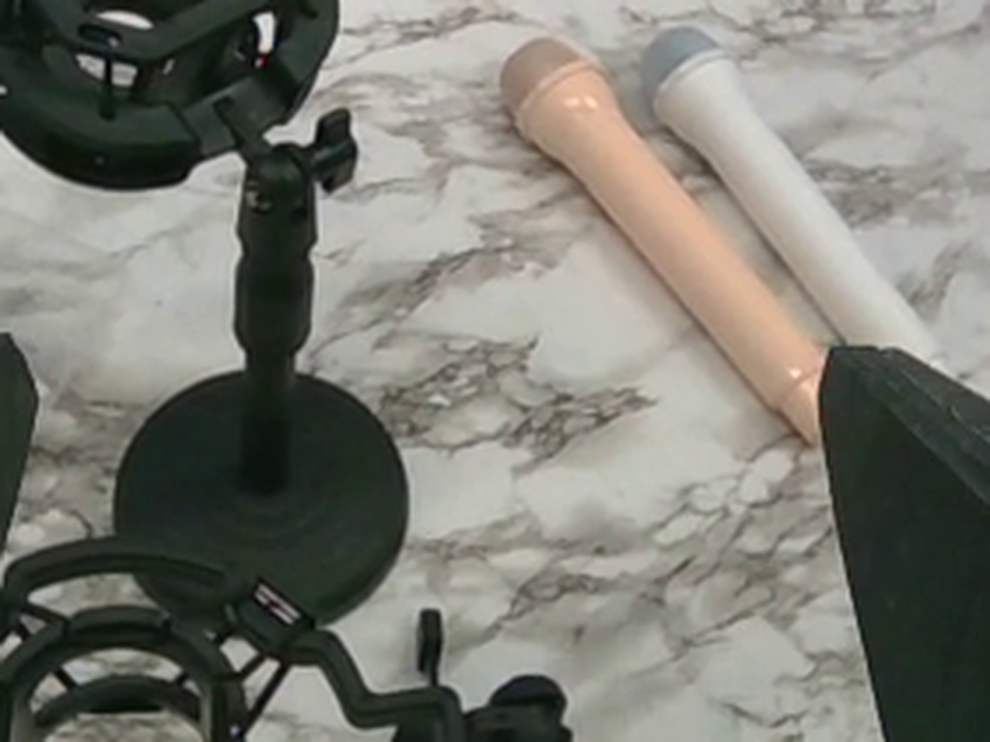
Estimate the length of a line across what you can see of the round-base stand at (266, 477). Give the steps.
True size: about 10.5 cm
Endpoints: (145, 426), (403, 535)
Size in the image = sqrt((403 - 145)^2 + (535 - 426)^2) = 280 px
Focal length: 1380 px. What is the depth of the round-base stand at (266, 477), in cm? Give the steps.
Depth = focal length * true size / size in the image = 1380 * 10.5 / 280 = 51.8 cm
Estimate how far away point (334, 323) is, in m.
0.583
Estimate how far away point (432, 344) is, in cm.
58.4
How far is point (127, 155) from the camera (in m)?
0.373
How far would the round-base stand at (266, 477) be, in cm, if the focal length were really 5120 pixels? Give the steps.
Depth = focal length * true size / size in the image = 5120 * 10.5 / 280 = 192.0 cm
